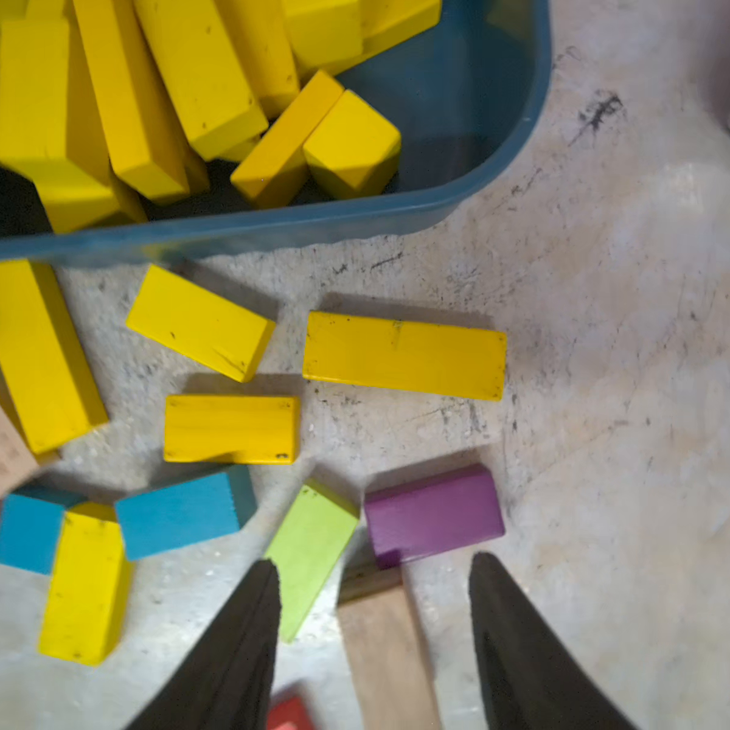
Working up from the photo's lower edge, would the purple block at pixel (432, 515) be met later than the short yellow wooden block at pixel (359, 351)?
no
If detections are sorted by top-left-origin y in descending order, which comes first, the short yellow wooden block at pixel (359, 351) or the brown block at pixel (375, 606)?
the brown block
